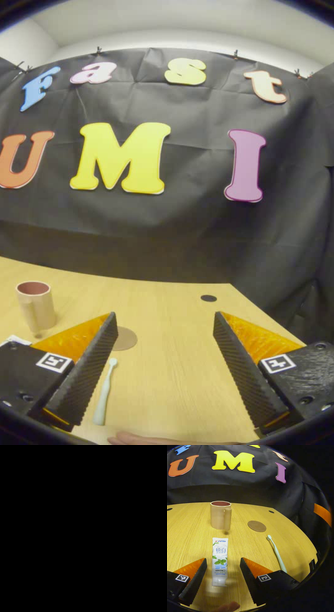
What distance separates the round brown coaster at (256, 526) from the camera? I need it in inches. Answer: Looks like 13.4 in.
Find the distance between the pale toothbrush at (276, 552) and the camera. I need it in inches. Answer: Roughly 8.8 in from the viewpoint.
Can you tell how far the desk at (174, 537) is from the camera? I need it in inches. Answer: 5.6 in.
The tan cup at (220, 515) is less than 4 in from camera, true? Return a boolean. Answer: False
From the camera's point of view, how much farther is the spot at (285, 528) than the spot at (181, 573)? I need it in inches. Answer: By about 14.5 in.
Is the spot at (255, 535) less than 20 in away from where the picture was taken? Return a boolean. Answer: True
Which is the more distant of the spot at (230, 558) and the spot at (170, 500)? Answer: The more distant is the spot at (170, 500).
Estimate depth: the spot at (237, 518). I need it in inches. Answer: The spot at (237, 518) sits about 14.1 in away.
